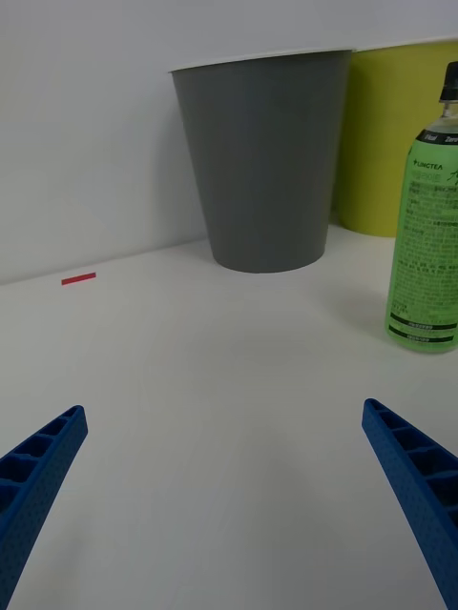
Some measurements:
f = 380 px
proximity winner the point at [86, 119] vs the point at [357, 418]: The point at [357, 418].
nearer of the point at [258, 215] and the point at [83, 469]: The point at [83, 469].
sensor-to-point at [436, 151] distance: 9 inches.
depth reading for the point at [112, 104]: 18 inches.
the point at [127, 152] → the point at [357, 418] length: 17 inches.
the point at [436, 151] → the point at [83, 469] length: 12 inches.
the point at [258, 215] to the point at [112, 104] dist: 9 inches.
